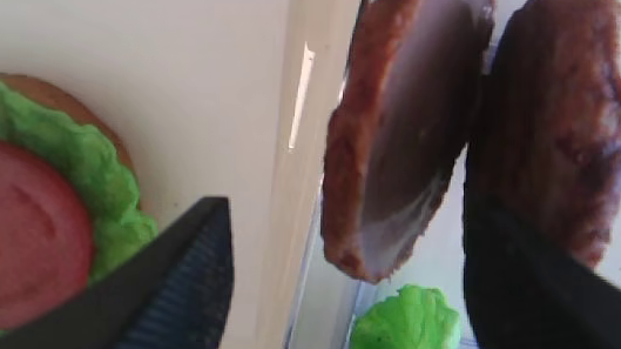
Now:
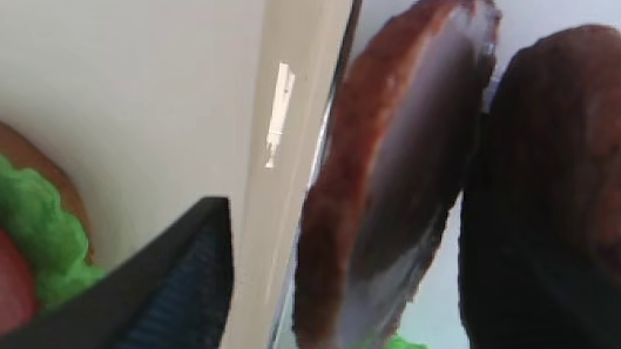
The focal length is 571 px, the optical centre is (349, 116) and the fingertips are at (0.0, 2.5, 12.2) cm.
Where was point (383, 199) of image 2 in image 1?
[394, 120]
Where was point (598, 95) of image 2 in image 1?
[565, 32]
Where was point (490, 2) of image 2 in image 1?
out of view
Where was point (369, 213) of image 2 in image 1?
[382, 128]
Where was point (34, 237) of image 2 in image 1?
[93, 187]
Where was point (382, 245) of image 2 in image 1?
[395, 171]
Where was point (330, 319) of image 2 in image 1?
[351, 217]
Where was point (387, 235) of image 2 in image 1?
[400, 162]
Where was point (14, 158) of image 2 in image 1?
[76, 117]
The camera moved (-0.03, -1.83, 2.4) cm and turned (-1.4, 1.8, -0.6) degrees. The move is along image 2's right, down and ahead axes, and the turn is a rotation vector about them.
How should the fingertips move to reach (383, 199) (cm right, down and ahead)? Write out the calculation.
In image 1: (394, 120)
Lens distortion: small
Without the rotation = (394, 120) rotated by (1.4, -1.8, 0.6) degrees = (376, 106)
Parallax in y = 106 − 199 = -93 px
Pixels from centre = 106 − 116 = -10 px
Depth = (focal length × move down − pixels from centre × move ahead) ÷ parallax = (571 × (-1.83) − (-10) × 2.4) ÷ (-93) = (-1044.93 − (-24)) ÷ (-93) = -1020.93 ÷ (-93) = 11.0 cm
Right of the camera = (x − centre x) × depth ÷ focal length = (383 − 349) × 11.0 ÷ 571 = 0.7 cm
Down from the camera = (y − centre y) × depth ÷ focal length = (199 − 116) × 11.0 ÷ 571 = 1.6 cm
From the fingertips = (right, down, depth) − fingertips = (0.7, 1.6, 11.0) − (0.0, 2.5, 12.2) = (0.7, -0.9, -1.2) cm
Would the fingertips close on that exact spot? maybe
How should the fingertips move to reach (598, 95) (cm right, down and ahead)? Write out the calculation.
In image 1: (565, 32)
Lens distortion: small
Without the rotation = (565, 32) rotated by (1.4, -1.8, 0.6) degrees = (546, 21)
Parallax in y = 21 − 95 = -74 px
Pixels from centre = 21 − 116 = -95 px
Depth = (focal length × move down − pixels from centre × move ahead) ÷ parallax = (571 × (-1.83) − (-95) × 2.4) ÷ (-74) = (-1044.93 − (-228)) ÷ (-74) = -816.93 ÷ (-74) = 11.0 cm
Right of the camera = (x − centre x) × depth ÷ focal length = (598 − 349) × 11.0 ÷ 571 = 4.8 cm
Down from the camera = (y − centre y) × depth ÷ focal length = (95 − 116) × 11.0 ÷ 571 = -0.4 cm
From the fingertips = (right, down, depth) − fingertips = (4.8, -0.4, 11.0) − (0.0, 2.5, 12.2) = (4.8, -2.9, -1.2) cm
Would the fingertips close on that exact spot? no
